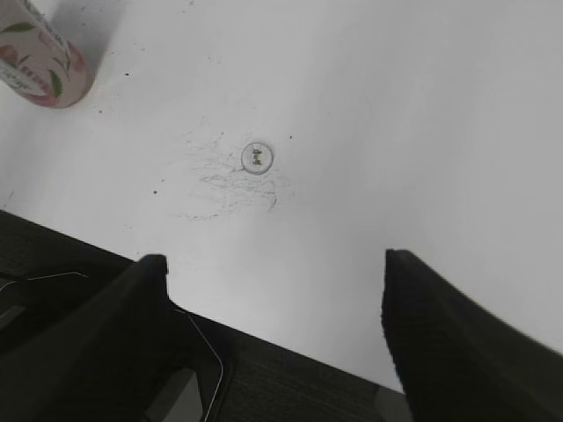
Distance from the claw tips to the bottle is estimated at 12.0 inches.
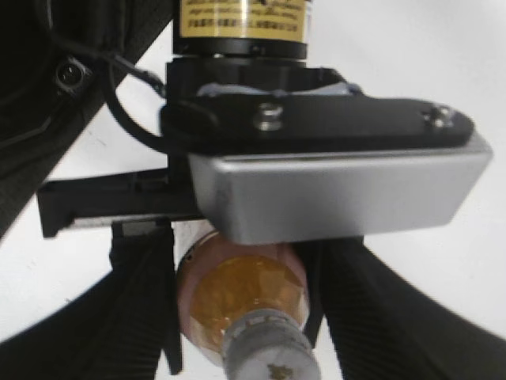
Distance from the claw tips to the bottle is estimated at 0.9 inches.
